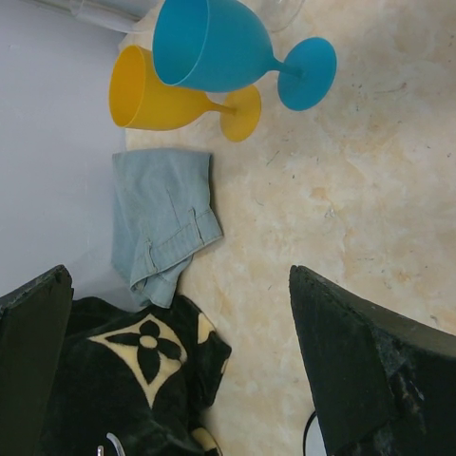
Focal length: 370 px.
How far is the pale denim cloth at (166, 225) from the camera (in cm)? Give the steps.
True size ≈ 24.8 cm
Edge pixels: (165, 307), (168, 148)
Size in the image = √((168 - 165)² + (307 - 148)²) = 159 px
Depth = focal length × true size / size in the image = 370 × 24.8 / 159 = 57.7 cm
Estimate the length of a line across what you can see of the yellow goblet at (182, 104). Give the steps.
True size ≈ 18.1 cm
Edge pixels: (111, 80), (254, 128)
Size in the image = √((254 - 111)² + (128 - 80)²) = 151 px
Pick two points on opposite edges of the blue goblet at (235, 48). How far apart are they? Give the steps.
True size ≈ 18.4 cm
Edge pixels: (155, 32), (336, 69)
Size in the image = √((336 - 155)² + (69 - 32)²) = 185 px
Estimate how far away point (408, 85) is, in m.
0.312
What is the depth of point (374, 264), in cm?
33.7
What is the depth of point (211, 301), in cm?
53.2
